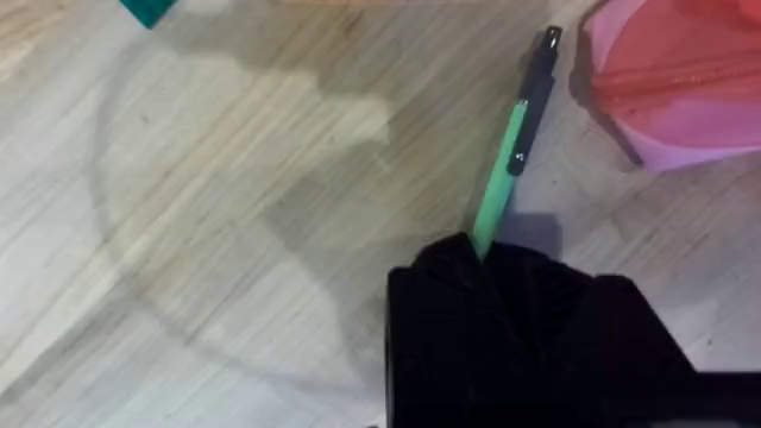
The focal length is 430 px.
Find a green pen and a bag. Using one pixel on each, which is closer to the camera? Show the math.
Green pen: pixel (527, 114), depth ≈ 20.0 cm
Bag: pixel (674, 46), depth ≈ 15.2 cm
Depths: 15.2 < 20.0
Closer to the camera: bag
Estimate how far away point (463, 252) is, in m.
0.175
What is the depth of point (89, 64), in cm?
18.5
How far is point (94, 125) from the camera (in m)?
0.192
